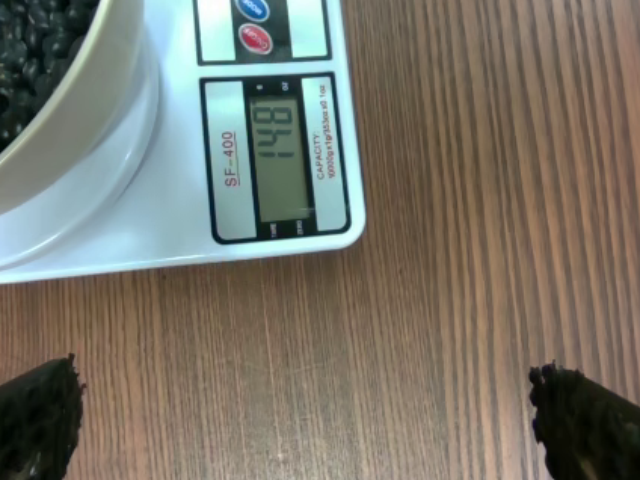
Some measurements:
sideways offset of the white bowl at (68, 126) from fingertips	2.4 inches left.
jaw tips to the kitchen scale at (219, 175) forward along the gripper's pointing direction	4.4 inches.
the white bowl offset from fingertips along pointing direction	1.9 inches.
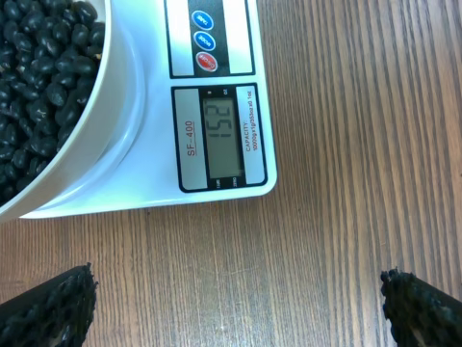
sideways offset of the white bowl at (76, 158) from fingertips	2.6 inches left.
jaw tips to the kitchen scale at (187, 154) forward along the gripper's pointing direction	4.4 inches.
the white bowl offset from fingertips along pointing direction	1.6 inches.
